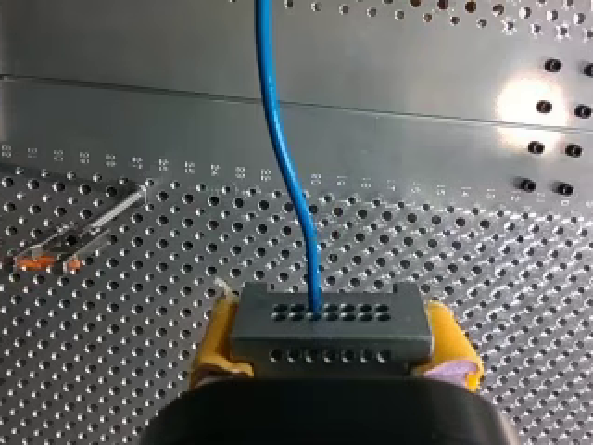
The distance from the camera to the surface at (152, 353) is 489 mm.
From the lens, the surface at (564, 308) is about 464 mm away.
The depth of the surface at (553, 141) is 426 mm.
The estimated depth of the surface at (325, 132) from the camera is 431 mm.
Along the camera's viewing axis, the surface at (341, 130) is 430 mm out.
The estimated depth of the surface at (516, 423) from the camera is 497 mm.
